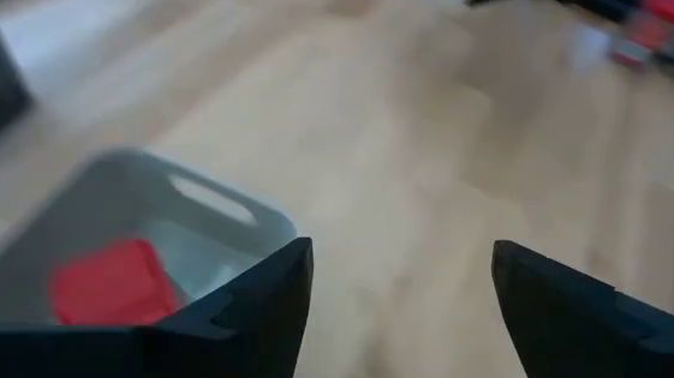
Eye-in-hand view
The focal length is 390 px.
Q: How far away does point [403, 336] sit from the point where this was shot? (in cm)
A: Somewhere near 28.4 centimetres.
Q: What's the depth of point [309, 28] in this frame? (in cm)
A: It's 44.9 centimetres away.
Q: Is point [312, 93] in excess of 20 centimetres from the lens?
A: Yes
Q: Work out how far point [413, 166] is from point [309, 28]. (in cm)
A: Close to 21.1 centimetres.
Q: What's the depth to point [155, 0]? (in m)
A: 0.435 metres or so.
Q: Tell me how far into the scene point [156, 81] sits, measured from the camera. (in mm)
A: About 376 millimetres.
